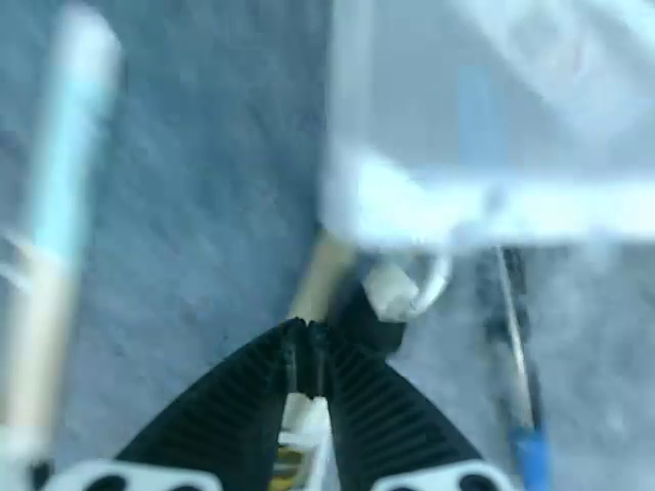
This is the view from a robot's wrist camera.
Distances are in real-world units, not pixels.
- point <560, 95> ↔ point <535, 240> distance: 37 millimetres
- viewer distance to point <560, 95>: 112 millimetres
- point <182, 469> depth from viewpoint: 78 millimetres
